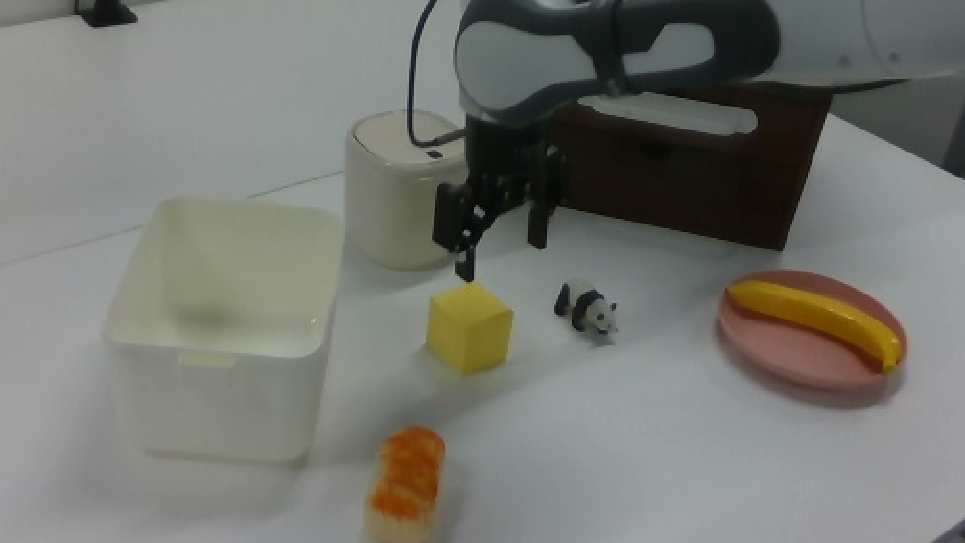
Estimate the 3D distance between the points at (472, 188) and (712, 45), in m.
0.35
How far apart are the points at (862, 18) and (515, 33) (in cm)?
23.6
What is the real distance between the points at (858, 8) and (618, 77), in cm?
16.0
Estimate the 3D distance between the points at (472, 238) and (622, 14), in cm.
34.2
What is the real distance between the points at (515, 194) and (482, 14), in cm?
26.7
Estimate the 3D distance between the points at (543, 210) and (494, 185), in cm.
8.0
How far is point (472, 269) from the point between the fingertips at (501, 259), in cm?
4.9
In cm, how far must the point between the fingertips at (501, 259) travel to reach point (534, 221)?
5.0
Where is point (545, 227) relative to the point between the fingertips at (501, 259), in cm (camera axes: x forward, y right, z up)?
0.2, 4.3, 3.1
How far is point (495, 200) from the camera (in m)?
1.06
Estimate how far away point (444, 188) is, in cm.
104.3
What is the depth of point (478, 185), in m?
1.04
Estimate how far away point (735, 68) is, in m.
0.74
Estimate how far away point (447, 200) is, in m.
1.04
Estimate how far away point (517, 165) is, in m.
1.03
